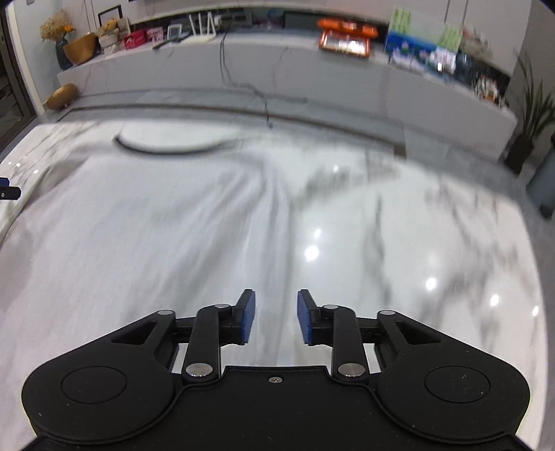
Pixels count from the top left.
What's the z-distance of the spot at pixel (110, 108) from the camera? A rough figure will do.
128 cm or so.

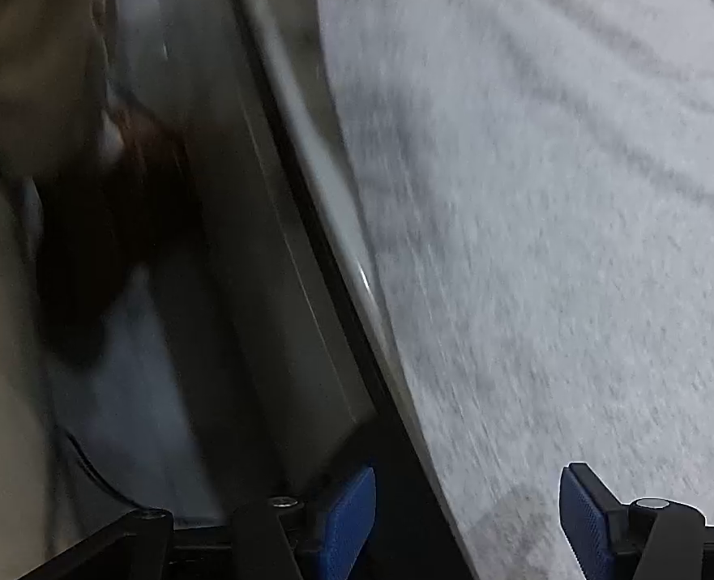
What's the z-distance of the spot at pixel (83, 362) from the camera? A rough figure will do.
54 cm or so.

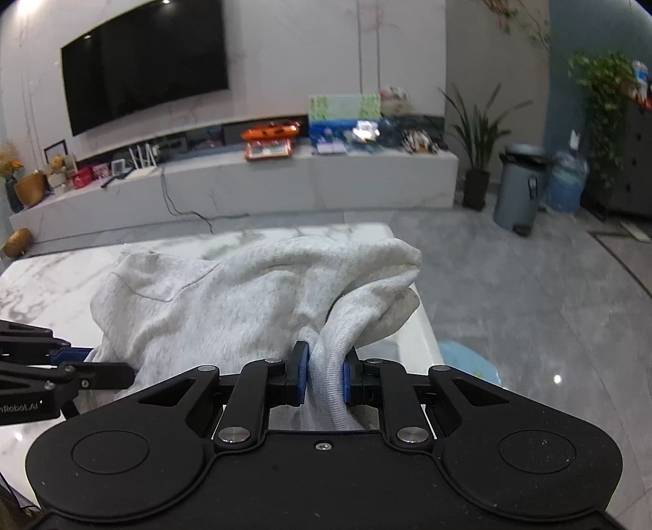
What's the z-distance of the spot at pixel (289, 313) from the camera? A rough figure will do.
15 cm or so.

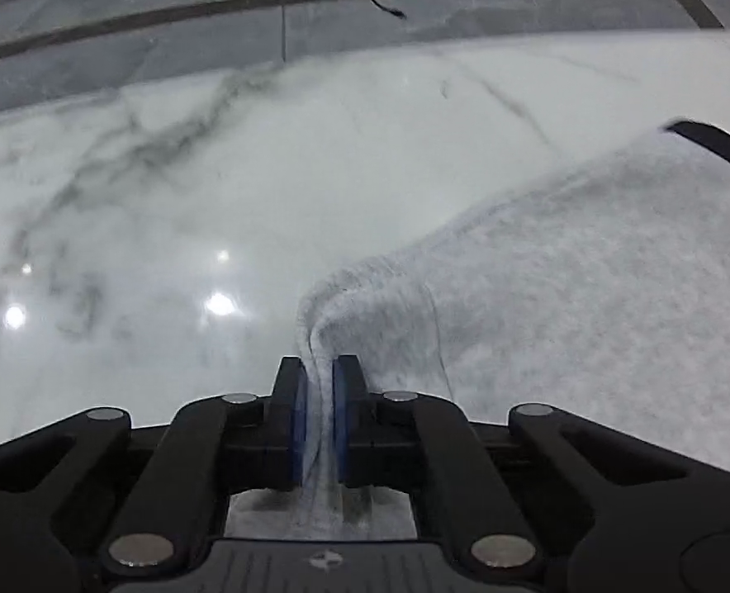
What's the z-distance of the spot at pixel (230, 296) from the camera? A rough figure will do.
18 cm or so.

